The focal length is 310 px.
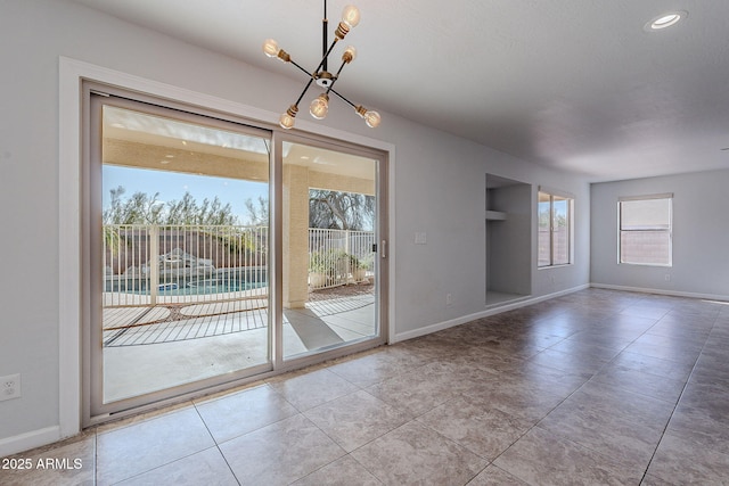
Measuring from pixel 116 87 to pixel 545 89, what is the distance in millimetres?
3379

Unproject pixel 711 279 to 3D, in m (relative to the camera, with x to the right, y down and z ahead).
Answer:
(6.68, 0.70, 6.04)

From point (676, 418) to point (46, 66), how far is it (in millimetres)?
4411

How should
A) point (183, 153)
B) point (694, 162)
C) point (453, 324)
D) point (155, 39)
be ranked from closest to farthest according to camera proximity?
point (155, 39) < point (183, 153) < point (453, 324) < point (694, 162)

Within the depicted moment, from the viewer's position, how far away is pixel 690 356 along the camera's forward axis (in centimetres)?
309

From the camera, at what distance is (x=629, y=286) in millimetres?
7031

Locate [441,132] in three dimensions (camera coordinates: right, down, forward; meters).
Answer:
(0.99, -1.43, 4.05)

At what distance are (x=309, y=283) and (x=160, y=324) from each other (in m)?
1.52

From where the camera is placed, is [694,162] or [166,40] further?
[694,162]

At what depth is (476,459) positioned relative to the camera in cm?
167

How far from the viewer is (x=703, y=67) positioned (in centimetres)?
247

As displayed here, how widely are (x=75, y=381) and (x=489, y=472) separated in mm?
2391

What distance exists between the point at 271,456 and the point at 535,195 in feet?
19.1

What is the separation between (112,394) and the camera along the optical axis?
215 centimetres

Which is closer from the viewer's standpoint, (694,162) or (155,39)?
(155,39)

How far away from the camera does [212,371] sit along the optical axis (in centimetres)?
263

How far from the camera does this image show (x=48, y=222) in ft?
5.94

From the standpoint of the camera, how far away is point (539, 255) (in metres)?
5.91

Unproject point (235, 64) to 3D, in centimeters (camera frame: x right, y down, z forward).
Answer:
(-101, -140, 245)

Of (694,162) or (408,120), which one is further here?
(694,162)

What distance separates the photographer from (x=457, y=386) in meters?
2.50

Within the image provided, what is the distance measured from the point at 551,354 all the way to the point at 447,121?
2.78m

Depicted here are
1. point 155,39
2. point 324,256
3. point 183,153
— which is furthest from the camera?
point 324,256
